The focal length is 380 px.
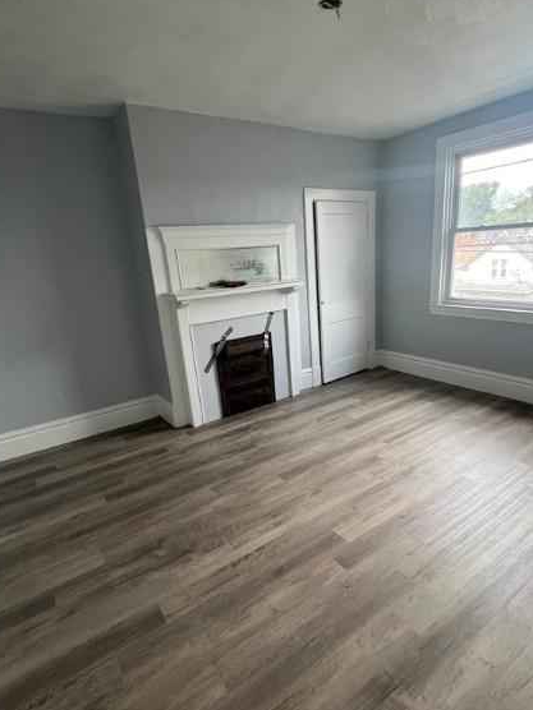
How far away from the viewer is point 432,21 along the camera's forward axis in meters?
1.97

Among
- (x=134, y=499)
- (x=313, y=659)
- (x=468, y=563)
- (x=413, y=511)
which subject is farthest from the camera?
(x=134, y=499)

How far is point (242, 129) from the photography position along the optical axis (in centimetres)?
337

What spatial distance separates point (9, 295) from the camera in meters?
3.03

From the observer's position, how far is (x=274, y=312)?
12.2 ft

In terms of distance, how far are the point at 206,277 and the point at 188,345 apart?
2.01 feet

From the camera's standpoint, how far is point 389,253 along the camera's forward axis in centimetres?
435

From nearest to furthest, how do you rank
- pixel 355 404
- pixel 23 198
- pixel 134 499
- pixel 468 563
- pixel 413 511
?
pixel 468 563 < pixel 413 511 < pixel 134 499 < pixel 23 198 < pixel 355 404

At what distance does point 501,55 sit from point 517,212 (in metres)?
1.26

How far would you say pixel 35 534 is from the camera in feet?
7.33

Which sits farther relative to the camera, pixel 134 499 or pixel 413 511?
pixel 134 499

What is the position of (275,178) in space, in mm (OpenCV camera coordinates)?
(103, -1627, 3599)

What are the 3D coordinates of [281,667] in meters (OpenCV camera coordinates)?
(0.06, 1.16, 1.33)

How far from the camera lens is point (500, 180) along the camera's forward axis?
3289mm

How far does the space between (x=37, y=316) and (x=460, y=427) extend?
3509mm

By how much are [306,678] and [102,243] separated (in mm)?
3263

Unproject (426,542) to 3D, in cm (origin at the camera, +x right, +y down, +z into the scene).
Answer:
(82, 96, 182)

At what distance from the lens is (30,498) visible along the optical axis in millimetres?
2590

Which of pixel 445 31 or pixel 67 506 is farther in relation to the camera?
pixel 67 506

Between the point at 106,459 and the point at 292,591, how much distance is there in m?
1.94

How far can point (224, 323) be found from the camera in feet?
11.3

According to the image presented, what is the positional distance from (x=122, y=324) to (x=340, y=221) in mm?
2458

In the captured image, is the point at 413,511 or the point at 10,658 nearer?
the point at 10,658
